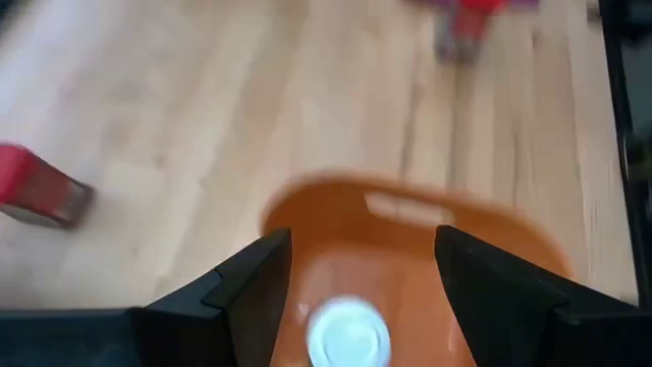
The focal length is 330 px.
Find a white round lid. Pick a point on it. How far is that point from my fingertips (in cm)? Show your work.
Where the fingertips would meet: at (359, 244), depth: about 11.0 cm
White round lid: at (347, 333), depth: about 18.6 cm
Ahead = object depth - fingertip depth = 18.6 - 11.0 = 7.6 cm
Right of the fingertips: about 0.1 cm
Down from the fingertips: about 6.4 cm
Straight-line distance = sqrt(ahead^2 + right^2 + down^2) = sqrt(7.6^2 + 0.1^2 + 6.4^2) = 9.9 cm
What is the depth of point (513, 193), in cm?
34.6
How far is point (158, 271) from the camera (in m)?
0.297
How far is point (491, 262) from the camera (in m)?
0.075
